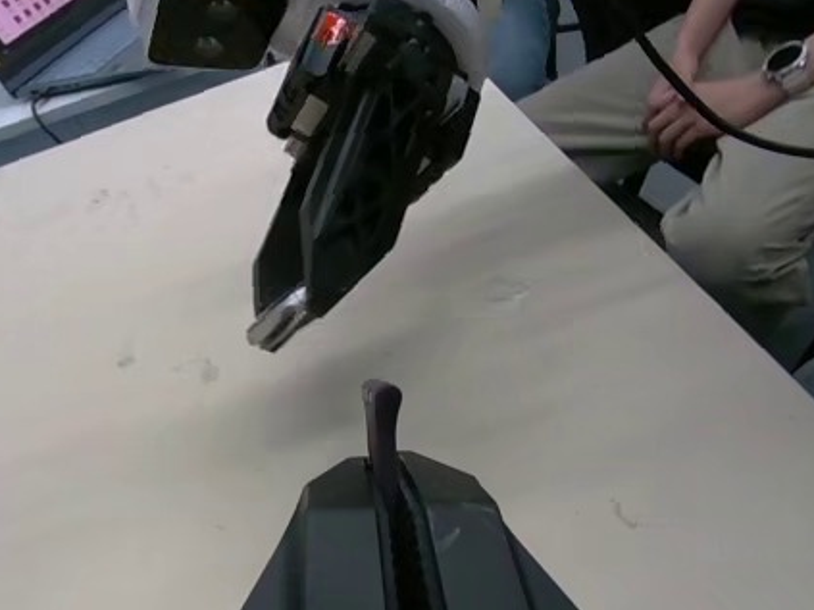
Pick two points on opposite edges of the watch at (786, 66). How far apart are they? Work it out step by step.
Real span ≈ 5.5 cm
Edge pixels: (785, 45), (788, 93)
Span in pixels = √((788 - 785)² + (93 - 45)²) = 48 px
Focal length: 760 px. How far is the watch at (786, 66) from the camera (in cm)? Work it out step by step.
Distance from the camera = focal length × real span / span in pixels = 760 × 5.5 / 48 = 87.1 cm
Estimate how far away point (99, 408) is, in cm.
35.3
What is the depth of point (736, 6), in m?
0.911
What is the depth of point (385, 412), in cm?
9.7
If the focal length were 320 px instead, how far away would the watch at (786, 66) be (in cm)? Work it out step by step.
Distance from the camera = focal length × real span / span in pixels = 320 × 5.5 / 48 = 36.7 cm
